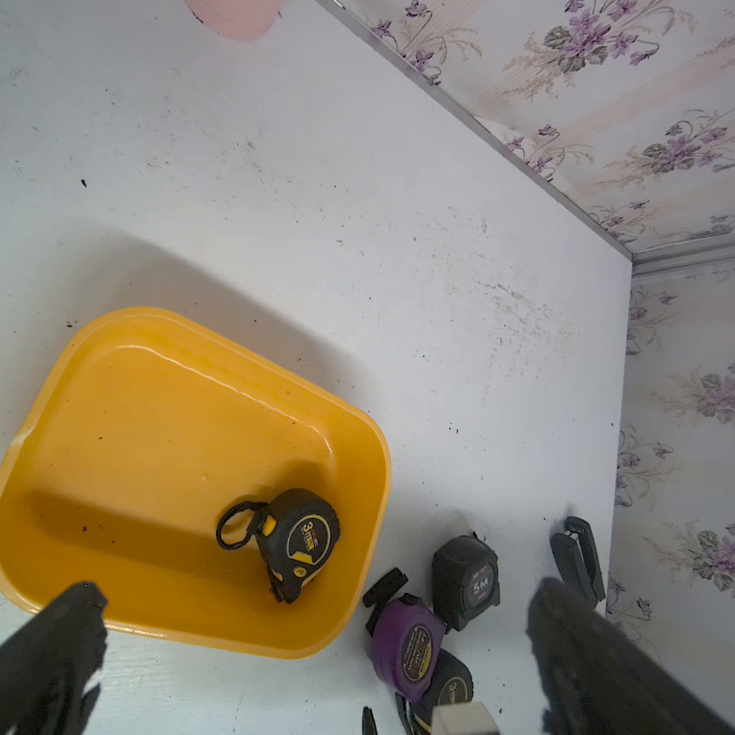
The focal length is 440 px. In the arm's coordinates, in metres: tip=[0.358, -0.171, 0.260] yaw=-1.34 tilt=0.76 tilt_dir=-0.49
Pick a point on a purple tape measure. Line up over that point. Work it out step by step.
Purple tape measure: pixel (405, 628)
Going straight down, the gripper lands at: (125, 455)
Gap right in the picture ≈ 0.231 m
Gap up in the picture ≈ -0.156 m
Picture right, in the arm's axes = (cos(yaw), sin(yaw)) = (cos(-1.34), sin(-1.34)) = (0.229, -0.973)
Picture up, in the arm's axes = (-sin(yaw), cos(yaw)) = (0.973, 0.229)
Move = gap right * picture right + gap up * picture up = 0.231 * (0.229, -0.973) + (-0.156) * (0.973, 0.229) = (-0.099, -0.260) m
New position = tip + move = (0.358, -0.171) + (-0.099, -0.260) = (0.259, -0.431) m
Distance to move = sqrt((-0.099)^2 + (-0.260)^2) = 0.278 m
Already lined up (within 0.02 m)? 0.278 >= 0.02, so no
